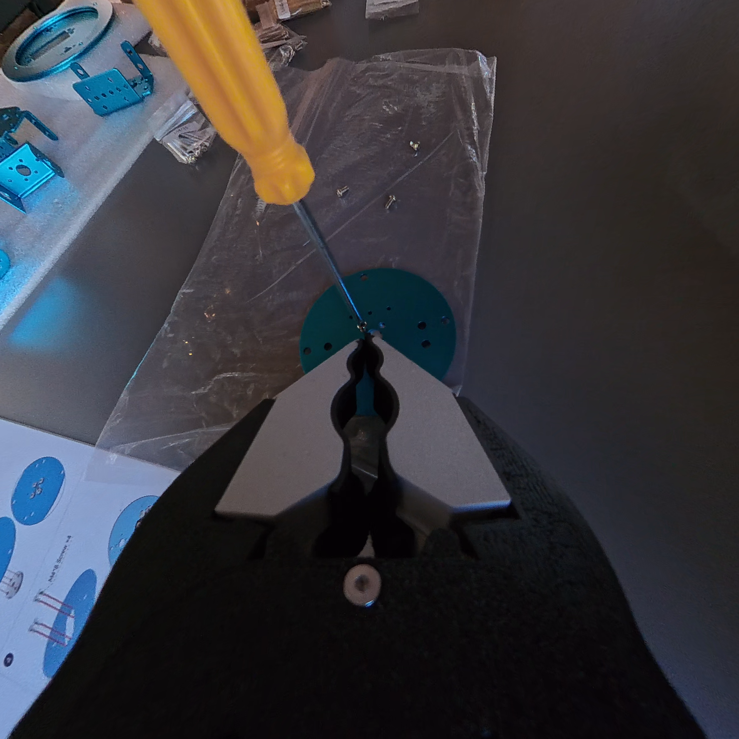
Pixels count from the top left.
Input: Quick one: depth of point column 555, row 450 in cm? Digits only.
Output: 13.0
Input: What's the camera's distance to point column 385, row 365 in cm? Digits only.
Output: 11.2
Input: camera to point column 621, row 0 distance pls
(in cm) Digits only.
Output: 19.6
